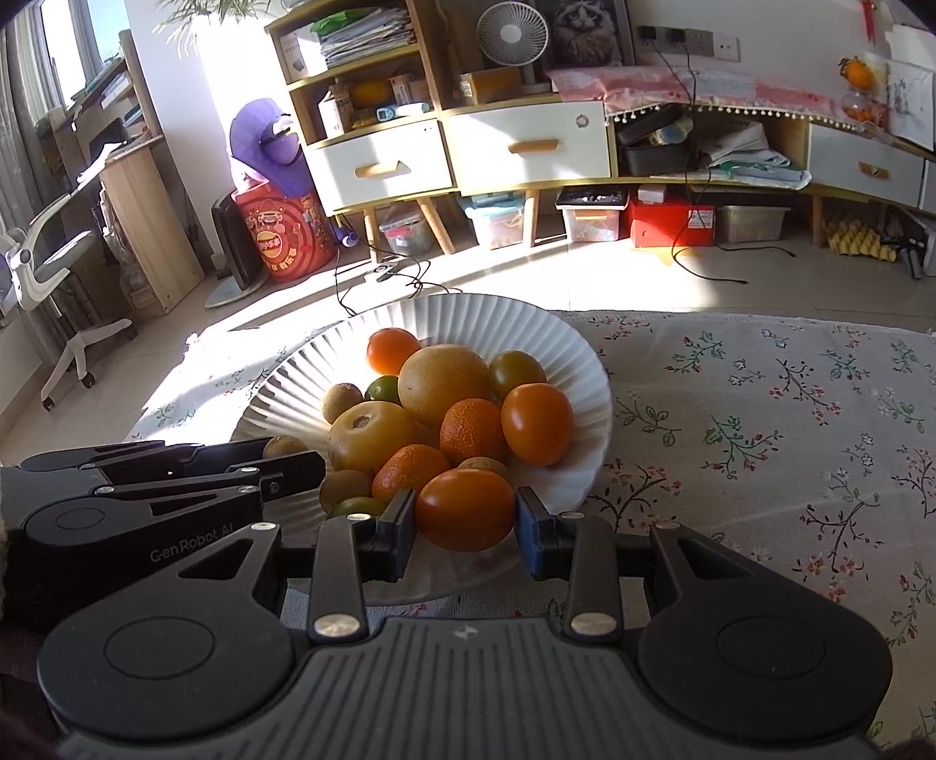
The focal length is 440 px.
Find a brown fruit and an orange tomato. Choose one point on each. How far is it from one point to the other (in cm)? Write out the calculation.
Brown fruit: at (443, 376), depth ~ 21.8 cm
Orange tomato: at (537, 420), depth ~ 17.9 cm
Gap in the image plane ~ 4.5 cm
Depth gap = 21.8 - 17.9 = 3.9 cm
Straight-line distance = sqrt(gap in the image plane**2 + depth gap**2) = sqrt(4.5**2 + 3.9**2) = 6.0 cm
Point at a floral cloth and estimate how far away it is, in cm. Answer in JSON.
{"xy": [788, 439], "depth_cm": 19.3}
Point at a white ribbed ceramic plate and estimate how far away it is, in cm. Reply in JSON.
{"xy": [492, 325], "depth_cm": 26.8}
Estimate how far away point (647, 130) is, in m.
0.784
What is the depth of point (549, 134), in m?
0.853
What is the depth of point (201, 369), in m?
0.365
